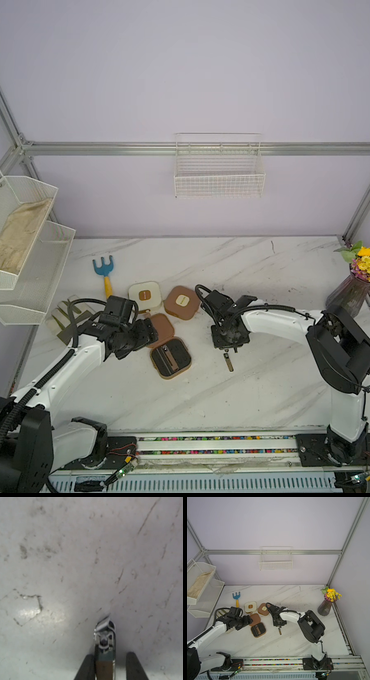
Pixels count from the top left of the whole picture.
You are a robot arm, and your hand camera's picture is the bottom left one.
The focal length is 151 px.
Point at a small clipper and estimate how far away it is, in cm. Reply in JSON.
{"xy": [104, 668], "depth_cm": 8.9}
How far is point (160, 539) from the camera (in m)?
0.079
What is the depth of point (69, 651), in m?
0.096
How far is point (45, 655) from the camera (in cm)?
9.7
